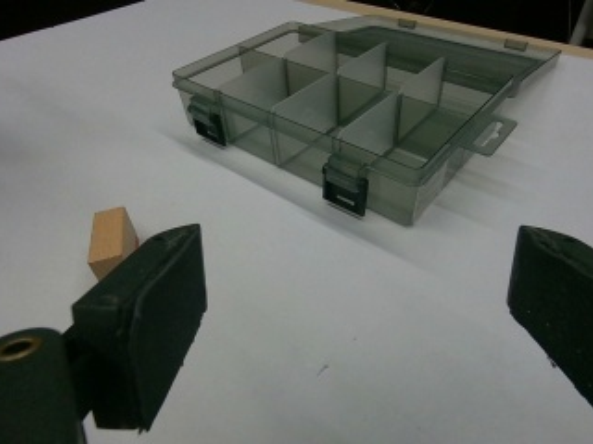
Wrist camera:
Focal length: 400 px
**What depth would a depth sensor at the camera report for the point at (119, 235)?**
0.195 metres

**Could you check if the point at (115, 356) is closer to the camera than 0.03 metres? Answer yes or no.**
No

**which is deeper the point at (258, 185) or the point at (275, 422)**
The point at (258, 185)

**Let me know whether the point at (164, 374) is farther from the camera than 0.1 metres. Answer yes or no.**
No

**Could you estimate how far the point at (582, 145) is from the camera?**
0.259 metres

